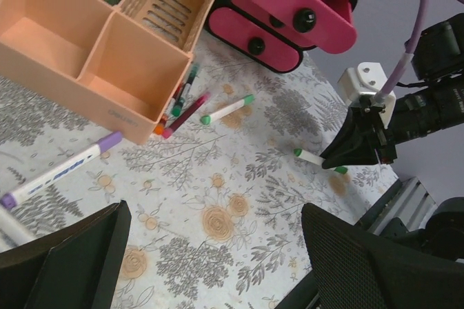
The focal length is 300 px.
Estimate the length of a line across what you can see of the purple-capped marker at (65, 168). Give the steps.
Physical size ≈ 12.1 cm
Opposite edges: (2, 205), (121, 136)
Apparent size = √((121 − 2)² + (205 − 136)²) = 138 px
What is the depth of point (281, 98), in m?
0.538
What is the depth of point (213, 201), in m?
0.342
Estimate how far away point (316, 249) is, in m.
0.124
